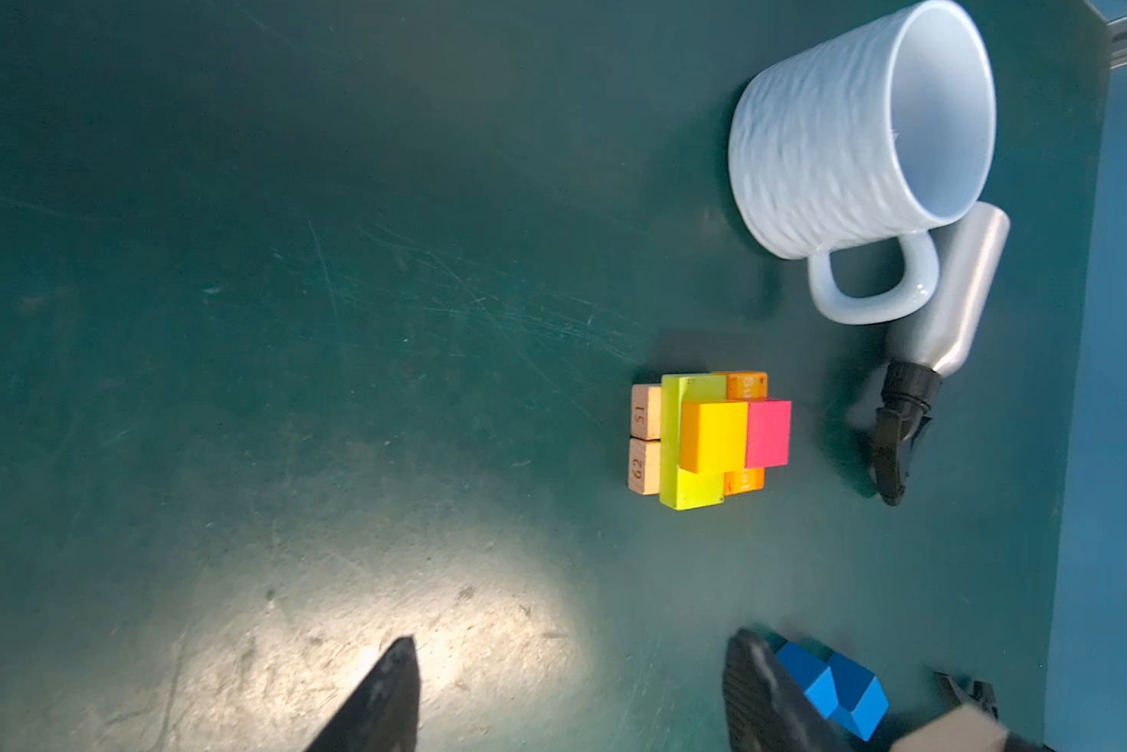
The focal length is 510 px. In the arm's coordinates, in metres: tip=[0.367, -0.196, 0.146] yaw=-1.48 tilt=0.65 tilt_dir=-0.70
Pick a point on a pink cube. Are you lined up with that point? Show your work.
Pink cube: pixel (768, 418)
Going straight down, the gripper lands at: (409, 486)
Gap right in the image ≈ 0.162 m
Gap up in the image ≈ 0.020 m
Image right, in the arm's axes = (cos(yaw), sin(yaw)) = (cos(-1.48), sin(-1.48)) = (0.091, -0.996)
Image up, in the arm's axes = (-sin(yaw), cos(yaw)) = (0.996, 0.091)
Move = gap right * image right + gap up * image up = 0.162 * (0.091, -0.996) + 0.020 * (0.996, 0.091) = (0.035, -0.160) m
Target = tip + move = (0.367, -0.196) + (0.035, -0.160) = (0.402, -0.356) m
Distance to move = sqrt(0.035^2 + (-0.160)^2) = 0.164 m
Lined up (within 0.02 m)? 0.164 >= 0.02, so no
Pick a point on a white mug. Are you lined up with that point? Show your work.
White mug: pixel (866, 124)
Going straight down, the gripper lands at: (409, 486)
Gap right in the image ≈ 0.170 m
Gap up in the image ≈ 0.140 m
Image right, in the arm's axes = (cos(yaw), sin(yaw)) = (cos(-1.48), sin(-1.48)) = (0.091, -0.996)
Image up, in the arm's axes = (-sin(yaw), cos(yaw)) = (0.996, 0.091)
Move = gap right * image right + gap up * image up = 0.170 * (0.091, -0.996) + 0.140 * (0.996, 0.091) = (0.155, -0.157) m
Target = tip + move = (0.367, -0.196) + (0.155, -0.157) = (0.522, -0.353) m
Distance to move = sqrt(0.155^2 + (-0.157)^2) = 0.221 m
Lined up (within 0.02 m)? 0.221 >= 0.02, so no
